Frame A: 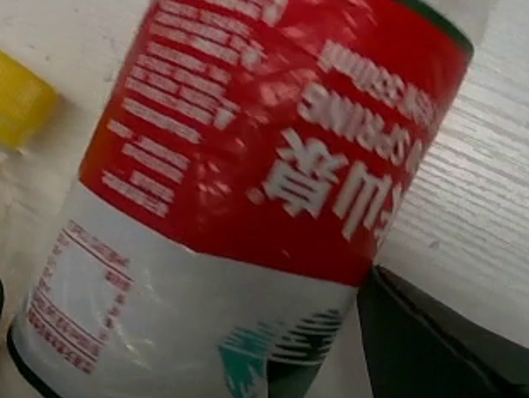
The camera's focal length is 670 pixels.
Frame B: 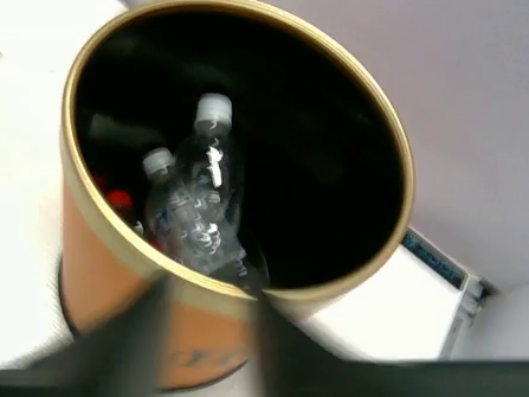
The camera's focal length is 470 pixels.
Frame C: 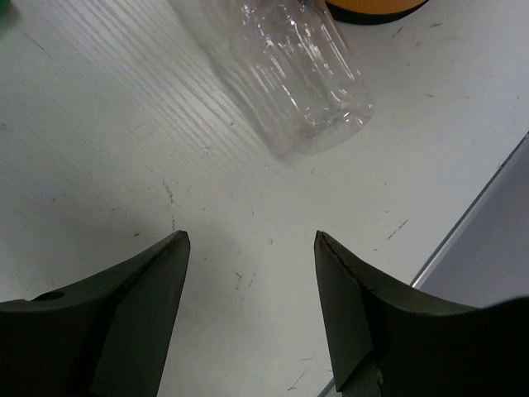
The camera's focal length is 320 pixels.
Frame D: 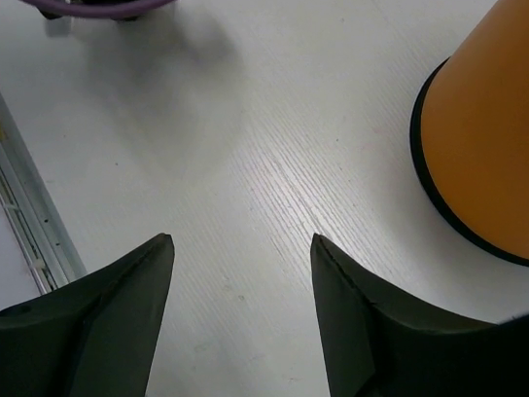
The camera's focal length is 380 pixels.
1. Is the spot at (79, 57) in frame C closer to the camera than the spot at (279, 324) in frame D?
yes
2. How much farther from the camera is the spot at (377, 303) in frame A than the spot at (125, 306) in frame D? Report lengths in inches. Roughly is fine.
2 inches
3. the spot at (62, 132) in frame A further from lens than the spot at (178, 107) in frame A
yes
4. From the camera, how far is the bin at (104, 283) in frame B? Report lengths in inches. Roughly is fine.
about 11 inches
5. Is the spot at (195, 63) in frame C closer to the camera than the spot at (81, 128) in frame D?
yes
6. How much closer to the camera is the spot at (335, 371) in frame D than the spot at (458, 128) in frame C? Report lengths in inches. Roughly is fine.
8 inches
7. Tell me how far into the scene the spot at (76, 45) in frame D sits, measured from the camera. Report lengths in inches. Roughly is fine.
about 15 inches
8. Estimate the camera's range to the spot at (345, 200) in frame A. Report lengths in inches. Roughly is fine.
about 5 inches
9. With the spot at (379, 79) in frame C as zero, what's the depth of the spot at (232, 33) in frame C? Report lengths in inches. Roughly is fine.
about -2 inches
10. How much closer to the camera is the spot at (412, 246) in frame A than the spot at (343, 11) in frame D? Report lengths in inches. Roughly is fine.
9 inches
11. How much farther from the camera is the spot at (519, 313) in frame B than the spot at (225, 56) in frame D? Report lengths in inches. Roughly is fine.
8 inches
